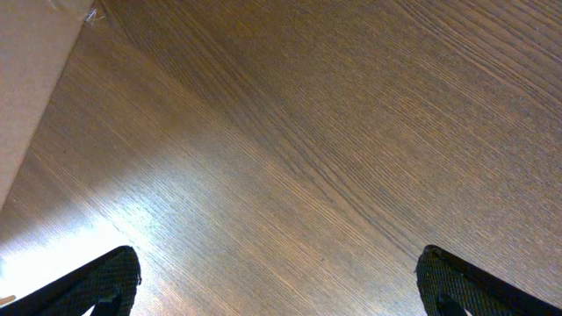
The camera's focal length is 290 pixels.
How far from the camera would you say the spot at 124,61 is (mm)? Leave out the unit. 315
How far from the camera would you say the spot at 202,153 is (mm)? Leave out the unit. 305
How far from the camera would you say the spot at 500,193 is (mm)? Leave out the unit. 239
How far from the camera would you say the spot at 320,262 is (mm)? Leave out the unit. 287
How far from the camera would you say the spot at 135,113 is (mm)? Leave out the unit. 320
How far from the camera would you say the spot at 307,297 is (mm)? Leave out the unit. 296
